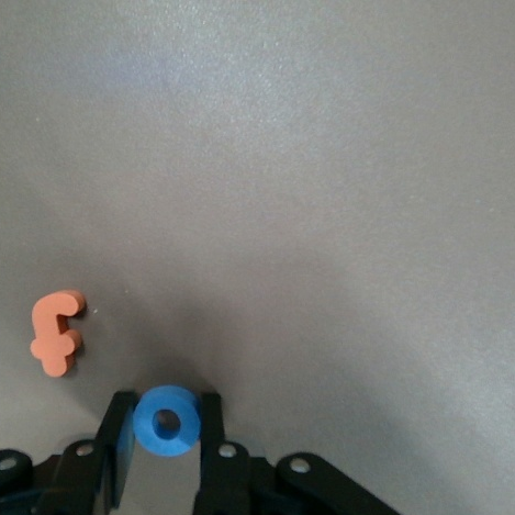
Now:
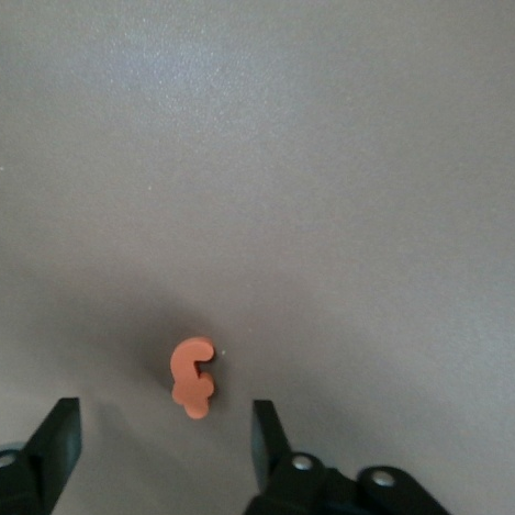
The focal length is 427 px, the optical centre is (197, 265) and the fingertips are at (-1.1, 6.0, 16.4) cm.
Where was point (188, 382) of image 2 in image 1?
[48, 336]
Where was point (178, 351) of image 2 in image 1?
[42, 302]
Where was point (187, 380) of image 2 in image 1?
[48, 334]
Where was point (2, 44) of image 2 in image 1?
out of view
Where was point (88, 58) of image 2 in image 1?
out of view
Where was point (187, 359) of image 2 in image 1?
[50, 311]
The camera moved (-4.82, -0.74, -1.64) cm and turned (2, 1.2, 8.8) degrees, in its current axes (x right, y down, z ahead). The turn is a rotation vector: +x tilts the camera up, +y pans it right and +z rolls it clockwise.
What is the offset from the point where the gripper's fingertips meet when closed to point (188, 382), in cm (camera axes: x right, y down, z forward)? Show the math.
Same point in image 1: (48, 336)
Lens distortion: small
Without the rotation = (48, 336) rotated by (-2, -1.2, -8.8) degrees = (51, 375)
Disparity in x = 51 - 188 = -137 px
Pixels from centre = 51 - 197 = -146 px
Depth = (focal length * move right - pixels from centre * move ahead) / disparity = (427 * (-4.82) - (-146) * (-1.64)) / (-137) = (-2058.14 - 239.44) / (-137) = -2297.58 / (-137) = 16.8 cm
Right of the camera = (x - centre x) * depth / focal length = (188 - 197) * 16.8 / 427 = -0.4 cm
Down from the camera = (y - centre y) * depth / focal length = (382 - 265) * 16.8 / 427 = 4.6 cm
Offset = (right, down, depth) - fingertips = (-0.4, 4.6, 16.8) - (-1.1, 6.0, 16.4) = (0.7, -1.4, 0.4) cm
If I closed now, would that point be between the fingertips? maybe
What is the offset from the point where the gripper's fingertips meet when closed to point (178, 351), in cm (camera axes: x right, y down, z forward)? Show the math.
Same point in image 1: (42, 302)
Lens distortion: small
Without the rotation = (42, 302) rotated by (-2, -1.2, -8.8) degrees = (40, 342)
Disparity in x = 40 - 178 = -138 px
Pixels from centre = 40 - 197 = -157 px
Depth = (focal length * move right - pixels from centre * move ahead) / disparity = (427 * (-4.82) - (-157) * (-1.64)) / (-138) = (-2058.14 - 257.48) / (-138) = -2315.62 / (-138) = 16.8 cm
Right of the camera = (x - centre x) * depth / focal length = (178 - 197) * 16.8 / 427 = -0.7 cm
Down from the camera = (y - centre y) * depth / focal length = (351 - 265) * 16.8 / 427 = 3.4 cm
Offset = (right, down, depth) - fingertips = (-0.7, 3.4, 16.8) - (-1.1, 6.0, 16.4) = (0.4, -2.6, 0.4) cm
If I closed now, would that point be between the fingertips? no
